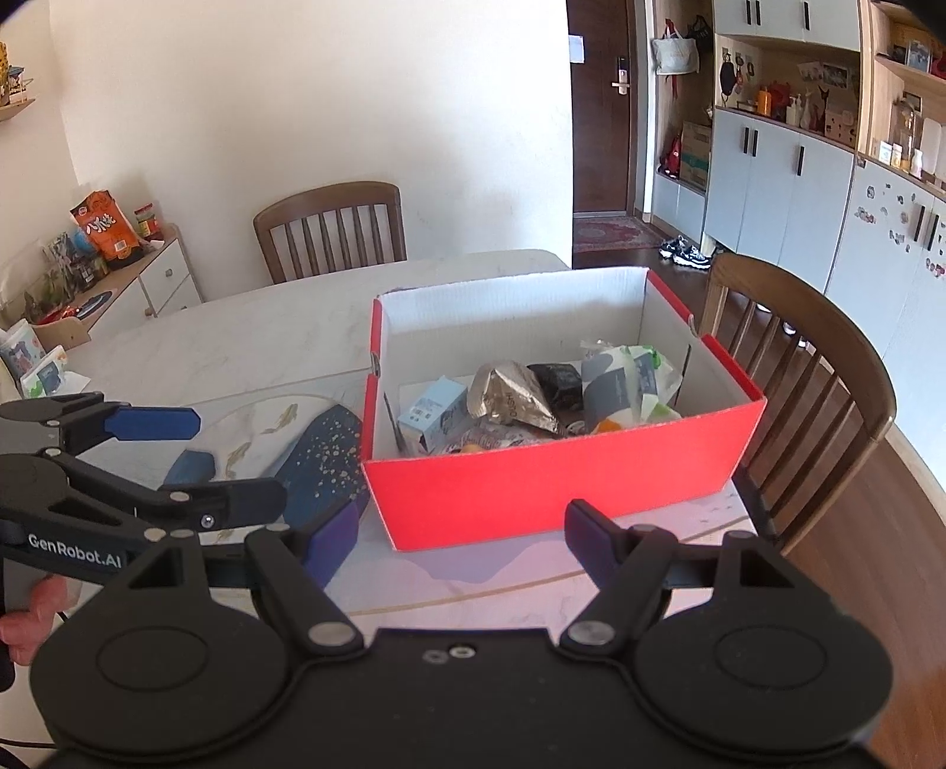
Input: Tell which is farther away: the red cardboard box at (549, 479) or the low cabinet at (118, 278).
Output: the low cabinet
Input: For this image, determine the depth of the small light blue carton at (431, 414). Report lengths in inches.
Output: 15.2 inches
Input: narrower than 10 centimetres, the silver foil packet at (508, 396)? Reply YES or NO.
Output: YES
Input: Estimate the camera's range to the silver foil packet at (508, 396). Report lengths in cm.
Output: 37.4 centimetres
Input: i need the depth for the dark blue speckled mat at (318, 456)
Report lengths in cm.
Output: 40.7 centimetres
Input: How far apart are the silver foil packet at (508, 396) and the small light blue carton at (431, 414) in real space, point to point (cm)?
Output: 6.9 centimetres
